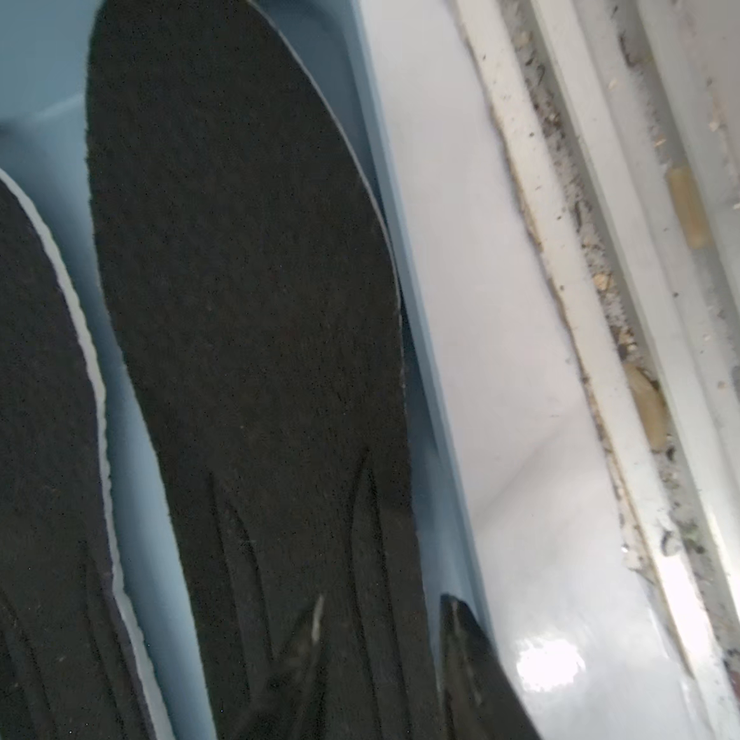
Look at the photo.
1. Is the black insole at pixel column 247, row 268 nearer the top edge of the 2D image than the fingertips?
Yes.
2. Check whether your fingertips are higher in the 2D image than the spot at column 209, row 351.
No.
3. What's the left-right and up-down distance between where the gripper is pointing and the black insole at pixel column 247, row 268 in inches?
1.4in left, 2.5in up.
